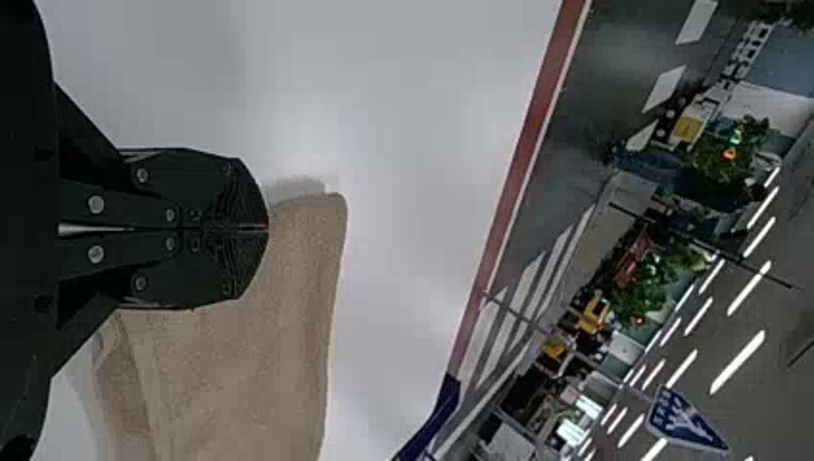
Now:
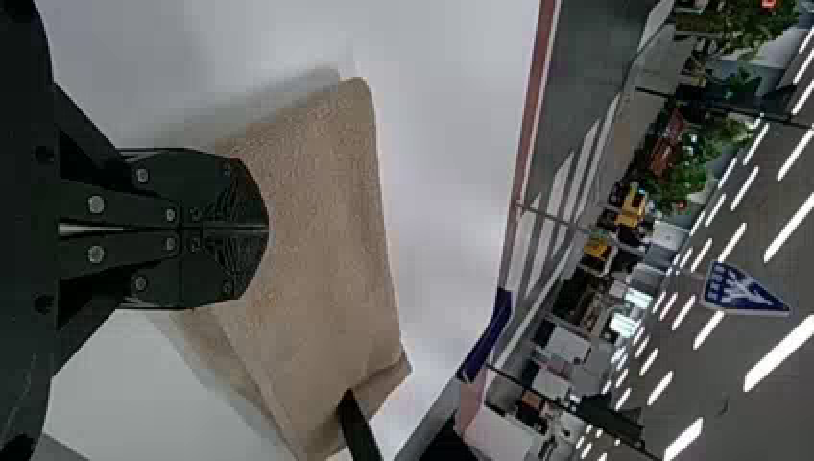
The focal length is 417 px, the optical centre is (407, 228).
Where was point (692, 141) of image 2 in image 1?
[655, 261]
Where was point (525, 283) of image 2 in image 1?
[477, 373]
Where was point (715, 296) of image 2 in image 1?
[660, 421]
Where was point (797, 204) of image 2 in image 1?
[746, 340]
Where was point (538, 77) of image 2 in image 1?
[521, 178]
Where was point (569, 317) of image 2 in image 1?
[517, 416]
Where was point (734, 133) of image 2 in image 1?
[693, 261]
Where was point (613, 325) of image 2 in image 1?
[561, 431]
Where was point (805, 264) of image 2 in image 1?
[747, 402]
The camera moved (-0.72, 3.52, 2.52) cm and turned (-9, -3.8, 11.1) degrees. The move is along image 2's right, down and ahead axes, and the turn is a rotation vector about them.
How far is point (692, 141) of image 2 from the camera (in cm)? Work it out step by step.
Match in image 1: (655, 261)
Lens distortion: small
Corrected for the turn = (655, 261) rotated by (9, 3.8, -11.1) degrees = (692, 142)
Parallax in y = 142 - 141 = 1 px, too small to triangulate
Estimated depth ≈ 881.1 cm
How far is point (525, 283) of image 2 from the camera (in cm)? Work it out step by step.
Match in image 1: (477, 373)
Lens distortion: small
Corrected for the turn = (477, 373) rotated by (9, 3.8, -11.1) degrees = (522, 287)
Parallax in y = 287 - 283 = 4 px, too small to triangulate
Estimated depth ≈ 524.7 cm
